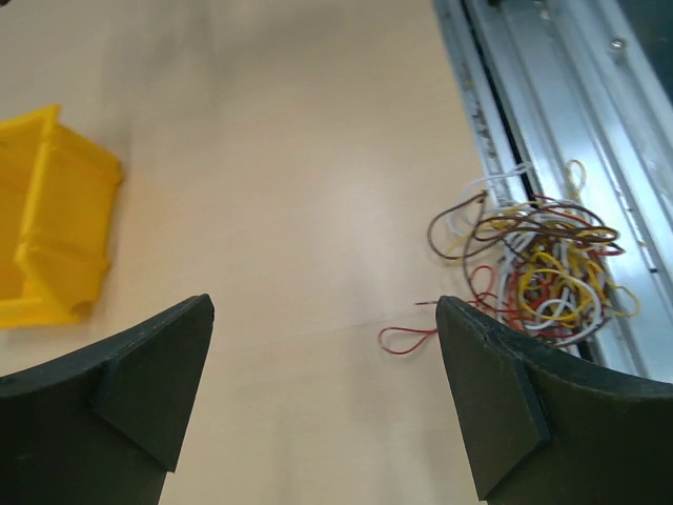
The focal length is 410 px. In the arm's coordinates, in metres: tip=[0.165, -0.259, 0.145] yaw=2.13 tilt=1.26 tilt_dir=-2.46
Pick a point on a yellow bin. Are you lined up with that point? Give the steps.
Yellow bin: at (59, 179)
Spot straight below the gripper: (404, 350)
Gap right in the picture ≈ -0.261 m
Gap up in the picture ≈ 0.141 m
Picture right, in the arm's axes = (cos(yaw), sin(yaw)) = (cos(2.13), sin(2.13)) = (-0.531, 0.848)
Picture up, in the arm's axes = (-sin(yaw), cos(yaw)) = (-0.848, -0.531)
Move = gap right × picture right + gap up × picture up = -0.261 × (-0.531, 0.848) + 0.141 × (-0.848, -0.531) = (0.019, -0.296) m
Target = tip + move = (0.165, -0.259) + (0.019, -0.296) = (0.184, -0.555) m
Length of the move = √(0.019² + (-0.296)²) = 0.297 m
Lined up (within 0.02 m)? 0.297 ≥ 0.02, so no
